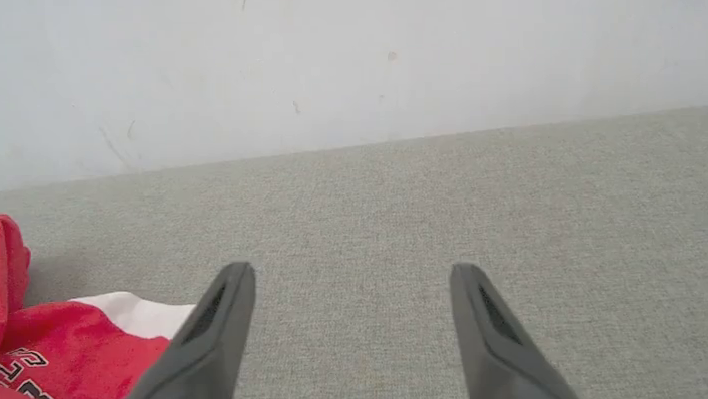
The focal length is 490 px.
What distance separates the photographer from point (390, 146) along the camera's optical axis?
47.6 cm

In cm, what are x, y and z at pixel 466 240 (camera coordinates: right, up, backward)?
(7.2, -2.7, -31.5)

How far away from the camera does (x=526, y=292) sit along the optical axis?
0.884 feet

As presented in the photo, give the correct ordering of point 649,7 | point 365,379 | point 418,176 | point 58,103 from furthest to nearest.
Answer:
point 58,103, point 649,7, point 418,176, point 365,379

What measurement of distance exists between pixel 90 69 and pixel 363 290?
50.8cm

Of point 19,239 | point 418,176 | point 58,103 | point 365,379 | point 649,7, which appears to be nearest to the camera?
point 365,379

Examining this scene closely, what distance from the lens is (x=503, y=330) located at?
0.298ft

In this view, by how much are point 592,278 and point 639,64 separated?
1.324 ft

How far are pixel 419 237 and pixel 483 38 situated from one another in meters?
0.33

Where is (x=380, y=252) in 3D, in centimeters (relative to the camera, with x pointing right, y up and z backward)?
(1.6, -3.4, -31.6)

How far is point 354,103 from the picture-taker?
2.010 ft

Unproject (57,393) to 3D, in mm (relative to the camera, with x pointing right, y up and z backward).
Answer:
(-148, -97, -238)

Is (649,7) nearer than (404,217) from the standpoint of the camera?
No

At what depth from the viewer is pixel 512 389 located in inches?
3.03

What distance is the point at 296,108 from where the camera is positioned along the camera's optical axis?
2.036 ft

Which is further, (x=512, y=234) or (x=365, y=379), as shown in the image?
(x=512, y=234)

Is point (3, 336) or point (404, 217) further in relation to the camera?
point (404, 217)

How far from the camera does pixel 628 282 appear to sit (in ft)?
0.87

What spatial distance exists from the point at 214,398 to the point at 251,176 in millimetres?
378

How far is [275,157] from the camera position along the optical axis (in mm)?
486

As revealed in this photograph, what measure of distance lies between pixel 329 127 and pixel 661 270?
0.44 m

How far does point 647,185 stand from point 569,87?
27.9 cm

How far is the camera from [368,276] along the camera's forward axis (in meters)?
0.30
